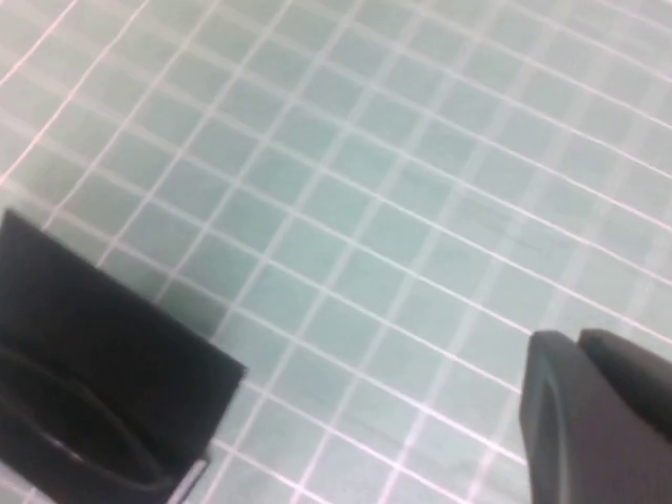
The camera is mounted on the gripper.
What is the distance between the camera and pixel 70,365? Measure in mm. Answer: 367
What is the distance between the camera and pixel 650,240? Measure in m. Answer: 0.458
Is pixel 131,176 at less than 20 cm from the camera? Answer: no
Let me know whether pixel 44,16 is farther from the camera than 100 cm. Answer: no
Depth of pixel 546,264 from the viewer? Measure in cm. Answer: 45.1
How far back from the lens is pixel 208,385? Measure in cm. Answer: 34.7
